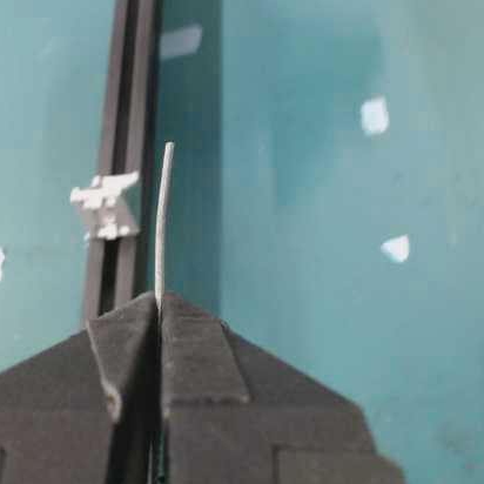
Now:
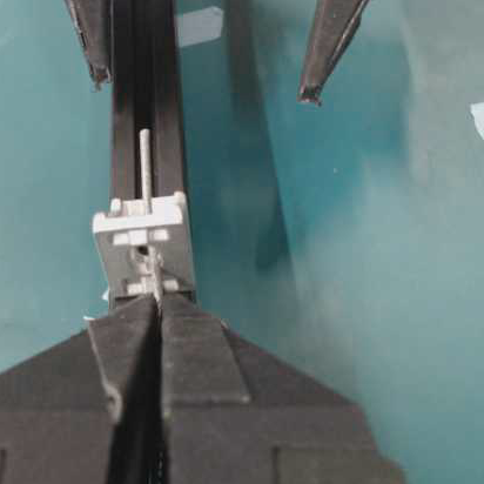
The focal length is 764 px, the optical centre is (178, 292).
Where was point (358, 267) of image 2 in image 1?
[265, 216]
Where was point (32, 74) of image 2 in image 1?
[66, 73]
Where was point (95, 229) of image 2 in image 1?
[71, 198]
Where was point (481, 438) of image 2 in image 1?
[319, 326]
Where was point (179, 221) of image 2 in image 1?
[119, 189]
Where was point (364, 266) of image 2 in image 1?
[269, 215]
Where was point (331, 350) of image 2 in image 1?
[238, 270]
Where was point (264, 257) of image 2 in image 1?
[205, 208]
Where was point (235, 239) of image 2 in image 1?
[188, 195]
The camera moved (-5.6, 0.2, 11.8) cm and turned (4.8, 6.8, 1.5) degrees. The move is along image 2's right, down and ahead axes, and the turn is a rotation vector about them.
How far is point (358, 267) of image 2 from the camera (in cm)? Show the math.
Same point in image 1: (265, 216)
Lens distortion: small
With the camera's turn undone = (265, 216) rotated by (-4.8, -6.8, -1.5) degrees = (173, 280)
Shift in x = 173 - 358 = -185 px
Pixels from centre = 173 - 178 = -5 px
Depth = (focal length * move right - pixels from centre * move ahead) / shift = (764 * (-5.6) - (-5) * 11.8) / (-185) = (-4278.4 - (-59)) / (-185) = -4219.4 / (-185) = 22.8 cm
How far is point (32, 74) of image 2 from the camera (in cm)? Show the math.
Same point in image 1: (66, 73)
Lens distortion: small
With the camera's turn undone = (66, 73) rotated by (-4.8, -6.8, -1.5) degrees = (-30, 140)
Shift in y = 140 - 74 = 66 px
Pixels from centre = 140 - 292 = -152 px
Depth = (focal length * move down - pixels from centre * move ahead) / shift = (764 * 0.2 - (-152) * 11.8) / 66 = (152.8 - (-1793.6)) / 66 = 1946.4 / 66 = 29.5 cm
